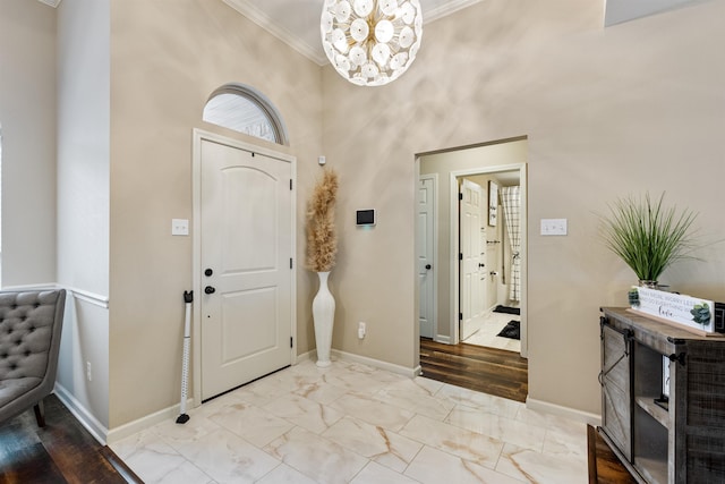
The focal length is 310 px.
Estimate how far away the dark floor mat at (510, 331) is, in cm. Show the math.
Endpoints: (497, 335), (520, 335)
Physical size ≈ 33.3 cm
Size in the image = 520 - 497 = 23 px
Distance = focal length · physical size / size in the image = 310 · 33.3 / 23 = 448.8 cm
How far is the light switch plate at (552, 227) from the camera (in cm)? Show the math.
Endpoints: (540, 227), (567, 227)
Physical size ≈ 20.2 cm
Size in the image = 567 - 540 = 27 px
Distance = focal length · physical size / size in the image = 310 · 20.2 / 27 = 231.9 cm
